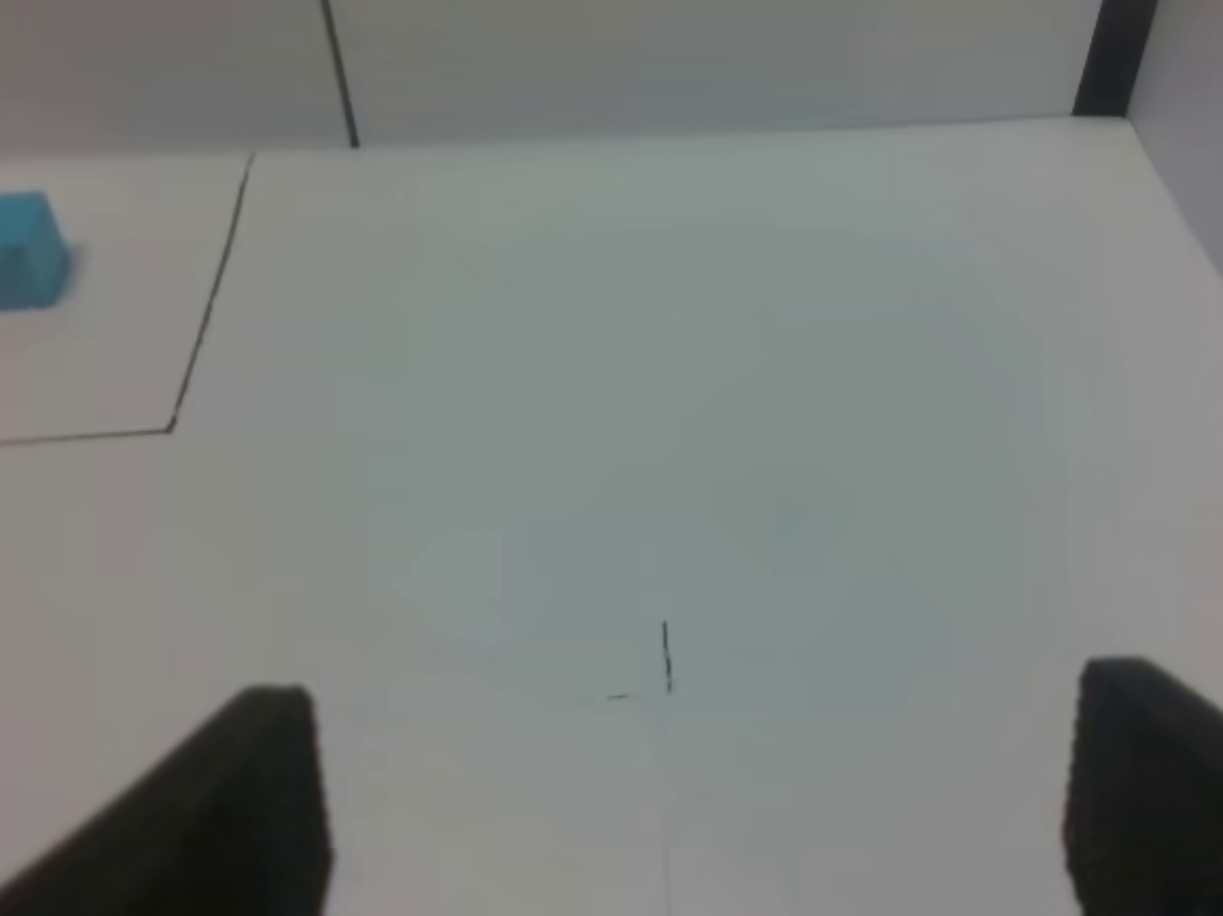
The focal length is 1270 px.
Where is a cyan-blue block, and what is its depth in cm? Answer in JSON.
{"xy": [13, 253], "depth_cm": 57.9}
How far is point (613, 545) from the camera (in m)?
0.48
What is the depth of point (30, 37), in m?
0.65
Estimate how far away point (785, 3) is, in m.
0.66
